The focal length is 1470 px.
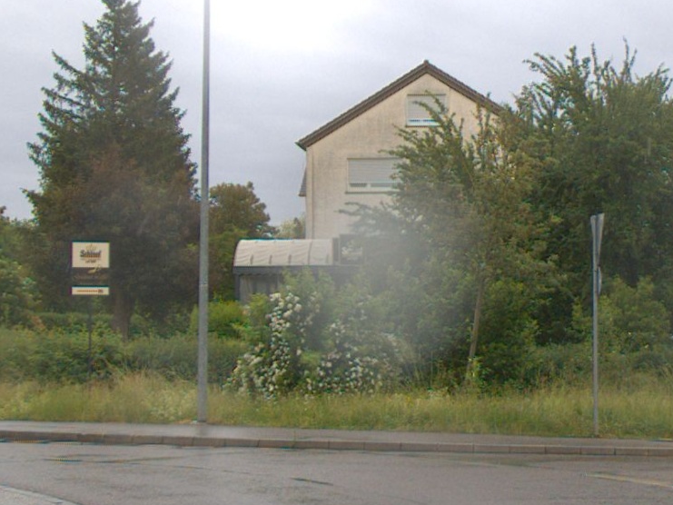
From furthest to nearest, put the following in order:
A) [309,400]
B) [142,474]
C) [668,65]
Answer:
[668,65] > [309,400] > [142,474]

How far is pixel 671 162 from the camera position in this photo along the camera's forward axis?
108 feet

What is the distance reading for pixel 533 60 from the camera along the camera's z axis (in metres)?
34.7

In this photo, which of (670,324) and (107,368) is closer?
(107,368)

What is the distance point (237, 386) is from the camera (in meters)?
27.7

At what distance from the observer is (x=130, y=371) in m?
24.8

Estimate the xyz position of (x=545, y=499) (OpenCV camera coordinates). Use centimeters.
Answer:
(180, 203, 1250)

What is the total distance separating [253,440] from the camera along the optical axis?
20708mm

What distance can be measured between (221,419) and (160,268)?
1263 inches

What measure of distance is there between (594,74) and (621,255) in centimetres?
418

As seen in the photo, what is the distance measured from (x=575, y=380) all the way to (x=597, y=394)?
162 centimetres

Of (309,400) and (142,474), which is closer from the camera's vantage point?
(142,474)

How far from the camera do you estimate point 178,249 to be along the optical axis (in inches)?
2192

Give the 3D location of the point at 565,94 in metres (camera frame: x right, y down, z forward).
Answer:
(5.32, -3.51, 33.88)

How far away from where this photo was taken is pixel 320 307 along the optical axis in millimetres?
26489

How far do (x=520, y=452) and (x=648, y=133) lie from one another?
17087 mm

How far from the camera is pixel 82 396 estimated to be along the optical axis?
25.0 m

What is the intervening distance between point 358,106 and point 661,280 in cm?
3294

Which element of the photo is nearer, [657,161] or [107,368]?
[107,368]

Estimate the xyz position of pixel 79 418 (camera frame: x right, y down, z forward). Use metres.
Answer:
(-4.08, 2.53, 23.85)

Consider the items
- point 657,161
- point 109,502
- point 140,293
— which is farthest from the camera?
point 140,293

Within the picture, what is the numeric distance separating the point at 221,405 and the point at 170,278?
3171 centimetres

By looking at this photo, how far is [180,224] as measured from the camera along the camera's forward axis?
57048 millimetres
